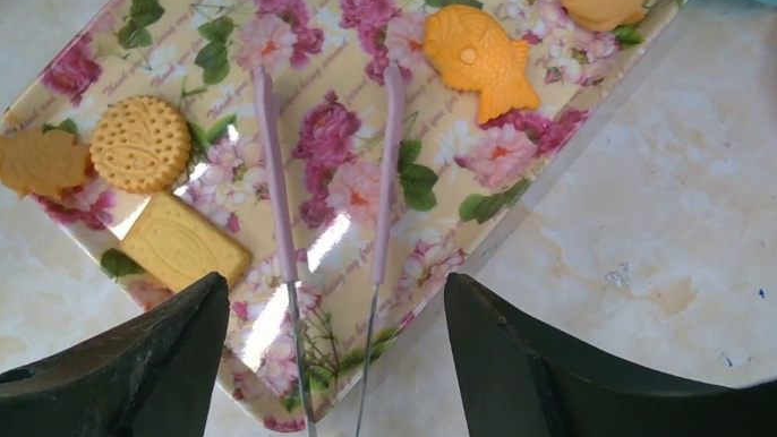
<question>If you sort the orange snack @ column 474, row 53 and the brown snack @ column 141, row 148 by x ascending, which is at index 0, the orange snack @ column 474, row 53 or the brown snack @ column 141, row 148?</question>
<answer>The brown snack.</answer>
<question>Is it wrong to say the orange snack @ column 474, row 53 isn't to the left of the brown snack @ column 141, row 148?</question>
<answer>No.</answer>
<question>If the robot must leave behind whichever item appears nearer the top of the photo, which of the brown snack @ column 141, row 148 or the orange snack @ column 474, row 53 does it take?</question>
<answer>The brown snack.</answer>
